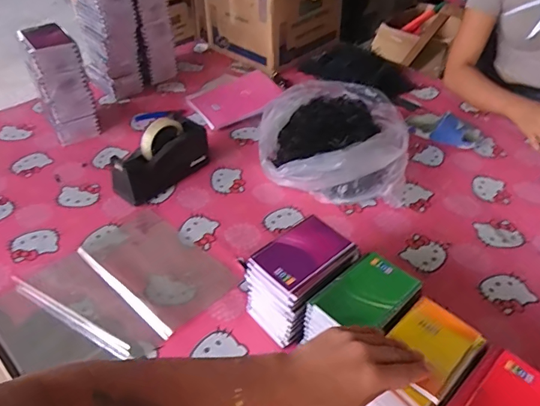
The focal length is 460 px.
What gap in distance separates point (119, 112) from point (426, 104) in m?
0.840

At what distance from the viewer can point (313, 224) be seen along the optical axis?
0.691 m

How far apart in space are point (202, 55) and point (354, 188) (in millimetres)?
833

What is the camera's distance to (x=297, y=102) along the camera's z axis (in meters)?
1.082

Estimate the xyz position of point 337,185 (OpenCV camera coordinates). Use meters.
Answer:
(0.136, -0.036, 0.921)

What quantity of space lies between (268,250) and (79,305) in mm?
335

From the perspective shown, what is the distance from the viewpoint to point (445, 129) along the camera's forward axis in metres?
1.094

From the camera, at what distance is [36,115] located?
122.7 cm

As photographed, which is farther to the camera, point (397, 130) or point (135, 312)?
point (397, 130)

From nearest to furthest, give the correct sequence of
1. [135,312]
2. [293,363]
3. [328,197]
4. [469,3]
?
[293,363], [135,312], [328,197], [469,3]

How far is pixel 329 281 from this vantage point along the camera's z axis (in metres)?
0.627

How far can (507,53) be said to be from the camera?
47.17 inches

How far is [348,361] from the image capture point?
0.429 metres

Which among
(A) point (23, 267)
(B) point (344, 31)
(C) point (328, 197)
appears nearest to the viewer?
(A) point (23, 267)

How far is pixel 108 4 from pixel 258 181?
2.041ft

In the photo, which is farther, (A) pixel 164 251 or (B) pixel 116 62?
(B) pixel 116 62

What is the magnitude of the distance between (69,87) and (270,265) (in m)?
0.699

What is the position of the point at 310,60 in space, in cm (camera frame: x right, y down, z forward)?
(12.1, -42.5, 136.6)

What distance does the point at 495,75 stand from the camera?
1.242m

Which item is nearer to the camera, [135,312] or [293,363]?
[293,363]

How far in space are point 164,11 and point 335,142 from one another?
633mm

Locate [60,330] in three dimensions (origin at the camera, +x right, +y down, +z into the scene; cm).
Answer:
(-32.6, 19.8, 71.0)

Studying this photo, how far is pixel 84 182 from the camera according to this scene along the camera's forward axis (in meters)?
0.981
